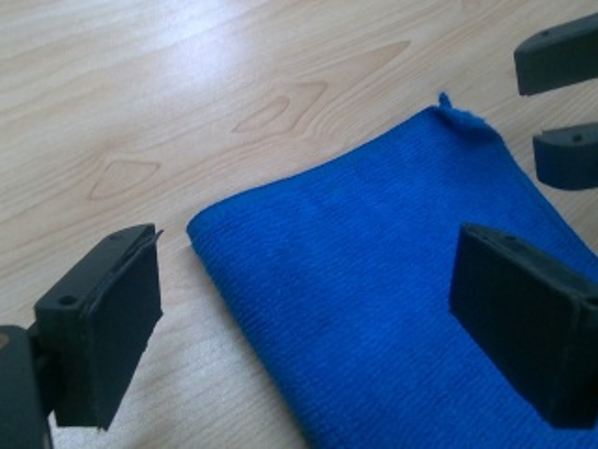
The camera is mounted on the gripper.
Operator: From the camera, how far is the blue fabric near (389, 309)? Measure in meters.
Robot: 0.151 m.
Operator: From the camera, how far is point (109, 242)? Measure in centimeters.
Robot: 8.4 cm.
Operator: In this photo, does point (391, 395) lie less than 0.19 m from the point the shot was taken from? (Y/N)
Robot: Y.
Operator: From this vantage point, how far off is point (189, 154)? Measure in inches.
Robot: 6.8 in.
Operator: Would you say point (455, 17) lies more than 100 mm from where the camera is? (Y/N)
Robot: Y.
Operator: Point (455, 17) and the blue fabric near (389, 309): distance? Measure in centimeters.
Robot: 21.8 cm.
